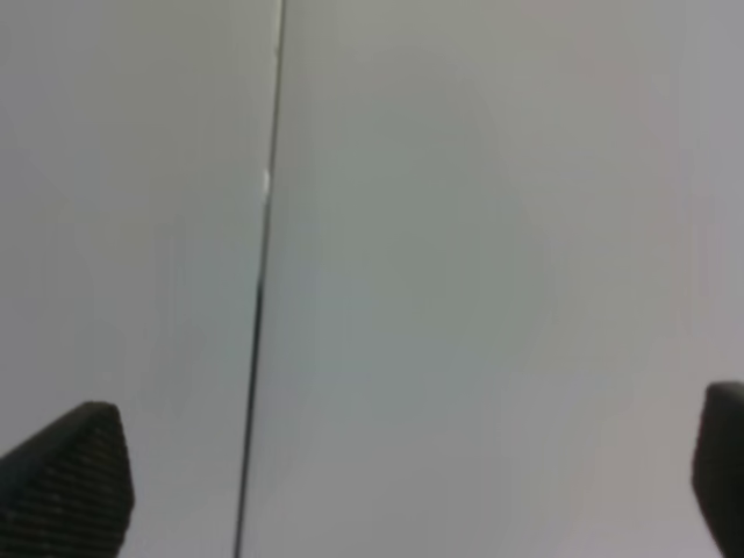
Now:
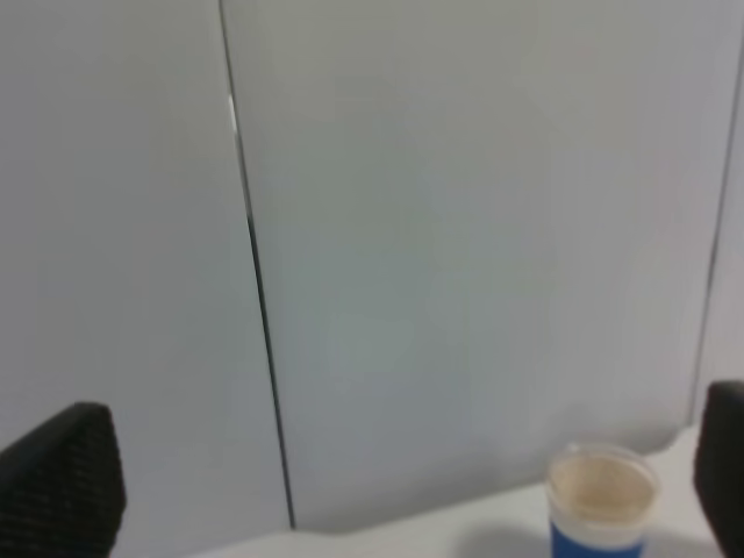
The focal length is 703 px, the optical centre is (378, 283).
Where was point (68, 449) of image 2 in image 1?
on the gripper
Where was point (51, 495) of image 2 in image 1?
on the gripper
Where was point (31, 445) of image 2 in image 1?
on the gripper
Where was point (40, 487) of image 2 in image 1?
on the gripper
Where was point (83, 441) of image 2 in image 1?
on the gripper
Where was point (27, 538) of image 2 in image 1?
on the gripper
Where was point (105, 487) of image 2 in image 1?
on the gripper
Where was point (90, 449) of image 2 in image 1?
on the gripper
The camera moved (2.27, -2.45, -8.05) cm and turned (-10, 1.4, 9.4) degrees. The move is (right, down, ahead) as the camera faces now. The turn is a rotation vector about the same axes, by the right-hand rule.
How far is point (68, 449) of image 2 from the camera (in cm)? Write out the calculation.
In image 1: it moves with the camera, so can't triangulate
Depth: about 10.3 cm
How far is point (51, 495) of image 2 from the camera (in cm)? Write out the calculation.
In image 1: it moves with the camera, so can't triangulate
Depth: about 9.6 cm
